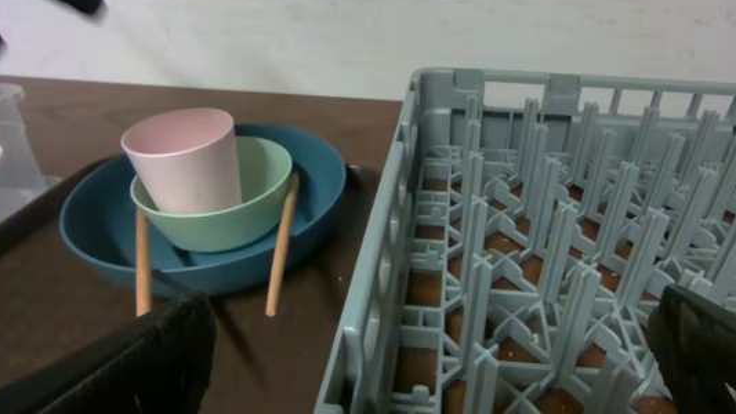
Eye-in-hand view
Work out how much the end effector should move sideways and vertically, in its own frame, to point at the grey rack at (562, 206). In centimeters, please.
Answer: It's 8.1cm right and 6.3cm down.
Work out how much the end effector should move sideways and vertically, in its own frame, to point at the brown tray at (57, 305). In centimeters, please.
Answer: You'd move 25.3cm left and 14.3cm down.
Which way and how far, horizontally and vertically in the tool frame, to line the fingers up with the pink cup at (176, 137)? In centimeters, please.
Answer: Go 19.2cm left and 5.2cm down.
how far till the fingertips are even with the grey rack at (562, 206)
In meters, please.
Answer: I'd say 0.161m.
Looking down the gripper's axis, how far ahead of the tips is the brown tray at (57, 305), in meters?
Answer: Roughly 0.162m ahead of the tips.
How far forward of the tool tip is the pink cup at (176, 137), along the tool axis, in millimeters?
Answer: Approximately 244mm.
